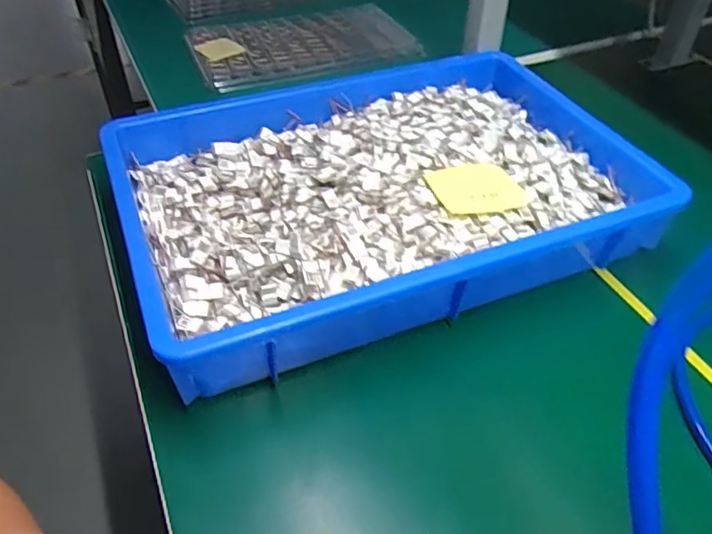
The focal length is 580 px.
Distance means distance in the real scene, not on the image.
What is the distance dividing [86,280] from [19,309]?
234mm

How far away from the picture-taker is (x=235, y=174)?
56.3 cm

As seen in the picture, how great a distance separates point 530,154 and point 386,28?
44.3 centimetres

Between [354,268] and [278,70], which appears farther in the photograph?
[278,70]

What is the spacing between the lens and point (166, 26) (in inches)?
39.58

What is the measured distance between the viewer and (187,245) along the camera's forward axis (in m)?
0.449

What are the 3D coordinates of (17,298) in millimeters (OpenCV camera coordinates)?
(-1116, 105, 1930)

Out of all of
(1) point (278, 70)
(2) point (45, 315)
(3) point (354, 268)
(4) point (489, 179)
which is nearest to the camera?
(3) point (354, 268)

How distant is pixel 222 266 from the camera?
0.445m

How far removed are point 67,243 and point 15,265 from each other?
0.615 feet

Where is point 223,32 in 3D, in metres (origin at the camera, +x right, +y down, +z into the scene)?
(-0.181, -0.322, 0.802)

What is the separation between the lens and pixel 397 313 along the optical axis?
0.419 m

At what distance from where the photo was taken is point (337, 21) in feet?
2.854

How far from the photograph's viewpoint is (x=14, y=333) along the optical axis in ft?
6.362

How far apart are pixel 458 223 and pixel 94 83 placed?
1742mm

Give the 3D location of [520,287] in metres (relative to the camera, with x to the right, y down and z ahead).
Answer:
(0.138, 0.017, 0.488)

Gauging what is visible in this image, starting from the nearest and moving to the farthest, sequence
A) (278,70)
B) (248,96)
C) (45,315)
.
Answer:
(248,96), (278,70), (45,315)

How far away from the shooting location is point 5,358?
1947mm

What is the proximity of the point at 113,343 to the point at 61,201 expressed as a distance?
20.30 inches

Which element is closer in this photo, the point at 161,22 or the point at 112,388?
the point at 161,22

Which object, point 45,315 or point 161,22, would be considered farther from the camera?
point 45,315

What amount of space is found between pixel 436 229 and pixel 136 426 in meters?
1.847

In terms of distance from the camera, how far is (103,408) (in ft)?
6.642
